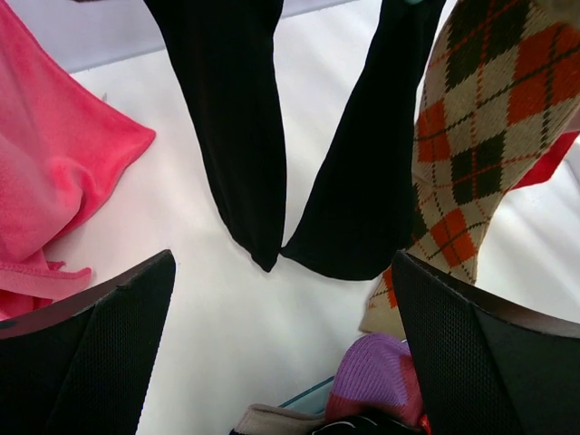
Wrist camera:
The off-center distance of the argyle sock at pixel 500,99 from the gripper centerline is 10.4 centimetres to the right.
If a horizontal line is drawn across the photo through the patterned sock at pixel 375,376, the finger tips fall above it.
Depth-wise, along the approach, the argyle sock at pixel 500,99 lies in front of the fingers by 6.8 centimetres.
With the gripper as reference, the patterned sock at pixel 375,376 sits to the right.
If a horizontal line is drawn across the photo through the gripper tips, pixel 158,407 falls below it.
